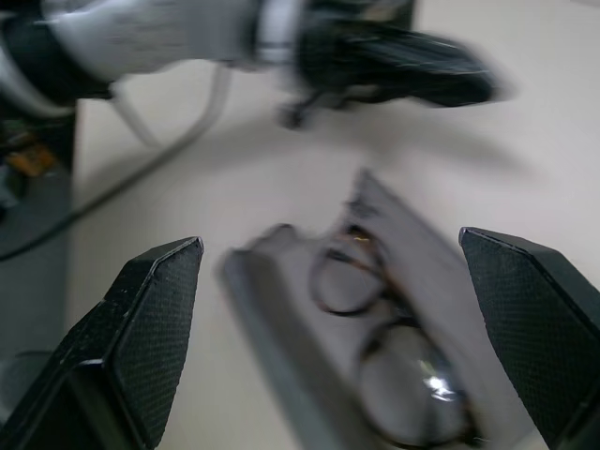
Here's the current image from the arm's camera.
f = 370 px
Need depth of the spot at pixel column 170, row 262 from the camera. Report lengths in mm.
79mm.
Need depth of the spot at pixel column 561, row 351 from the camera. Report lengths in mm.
64mm.
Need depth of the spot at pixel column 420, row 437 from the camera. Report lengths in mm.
163mm.
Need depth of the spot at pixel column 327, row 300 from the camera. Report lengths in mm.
215mm.
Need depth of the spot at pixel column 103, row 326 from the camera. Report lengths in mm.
60mm.
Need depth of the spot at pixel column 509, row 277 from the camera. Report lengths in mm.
80mm.
